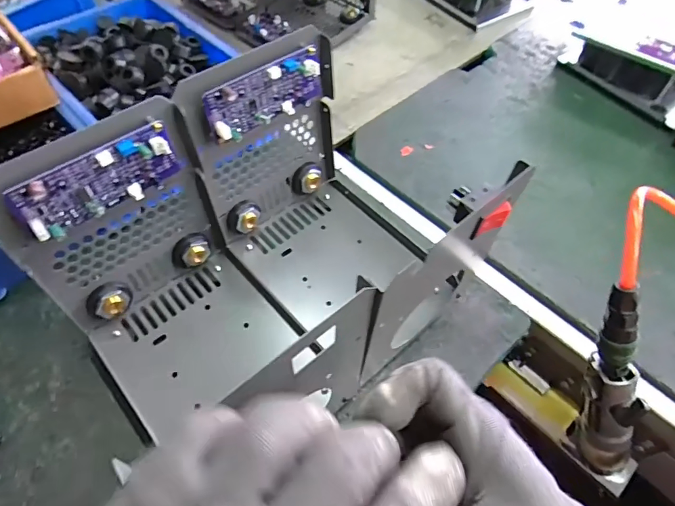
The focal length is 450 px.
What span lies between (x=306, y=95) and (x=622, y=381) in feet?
1.193

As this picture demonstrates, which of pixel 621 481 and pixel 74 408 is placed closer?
pixel 74 408

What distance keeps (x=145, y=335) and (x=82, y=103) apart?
27.3 centimetres

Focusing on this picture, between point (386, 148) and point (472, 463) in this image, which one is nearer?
point (472, 463)

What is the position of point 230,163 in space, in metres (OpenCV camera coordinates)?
(-0.100, -0.084, 0.422)

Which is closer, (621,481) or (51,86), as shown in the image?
(621,481)

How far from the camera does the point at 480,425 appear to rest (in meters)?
0.198

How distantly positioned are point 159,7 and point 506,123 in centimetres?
51.1

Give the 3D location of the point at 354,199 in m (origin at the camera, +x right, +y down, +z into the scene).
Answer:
(0.019, -0.062, 0.516)

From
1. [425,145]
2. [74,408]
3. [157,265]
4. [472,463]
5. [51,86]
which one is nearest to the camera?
[472,463]

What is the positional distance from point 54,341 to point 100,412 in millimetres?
89

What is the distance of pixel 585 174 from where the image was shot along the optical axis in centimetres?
55.6

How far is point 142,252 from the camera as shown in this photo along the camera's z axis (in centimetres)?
40.7

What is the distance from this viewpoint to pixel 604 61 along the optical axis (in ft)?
2.126

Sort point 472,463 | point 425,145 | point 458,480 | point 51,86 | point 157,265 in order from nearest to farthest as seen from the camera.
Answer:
1. point 458,480
2. point 472,463
3. point 157,265
4. point 51,86
5. point 425,145

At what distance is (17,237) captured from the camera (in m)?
0.319

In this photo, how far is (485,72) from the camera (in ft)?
2.249

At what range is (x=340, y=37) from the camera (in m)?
0.731

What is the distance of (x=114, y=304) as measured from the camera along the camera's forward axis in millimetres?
406

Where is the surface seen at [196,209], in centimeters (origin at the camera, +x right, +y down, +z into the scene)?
(-13.2, -4.1, 41.7)

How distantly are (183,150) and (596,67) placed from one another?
2.009ft

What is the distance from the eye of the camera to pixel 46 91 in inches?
18.75

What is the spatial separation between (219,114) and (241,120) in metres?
0.022
